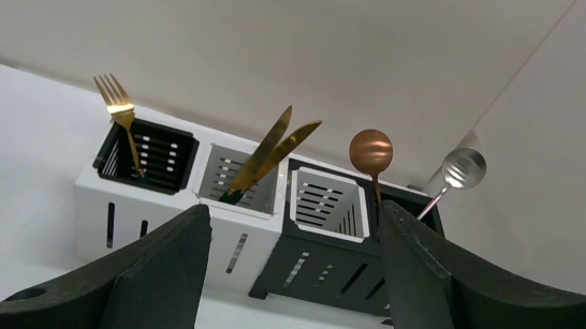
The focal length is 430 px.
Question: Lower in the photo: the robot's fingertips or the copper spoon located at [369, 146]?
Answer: In the photo, the robot's fingertips appear lower than the copper spoon located at [369, 146].

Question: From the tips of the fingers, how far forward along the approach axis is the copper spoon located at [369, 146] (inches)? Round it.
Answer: Roughly 9 in ahead of the tips.

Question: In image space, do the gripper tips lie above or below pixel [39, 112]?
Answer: The gripper tips appear below pixel [39, 112] in the photo.

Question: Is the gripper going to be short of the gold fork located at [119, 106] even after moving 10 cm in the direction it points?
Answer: Yes.

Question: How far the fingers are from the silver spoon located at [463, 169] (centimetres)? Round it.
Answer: It's 39 cm.

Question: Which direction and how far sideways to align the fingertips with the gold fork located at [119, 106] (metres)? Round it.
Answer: Should be 0.18 m to the left.

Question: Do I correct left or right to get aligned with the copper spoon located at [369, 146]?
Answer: Looks like right.

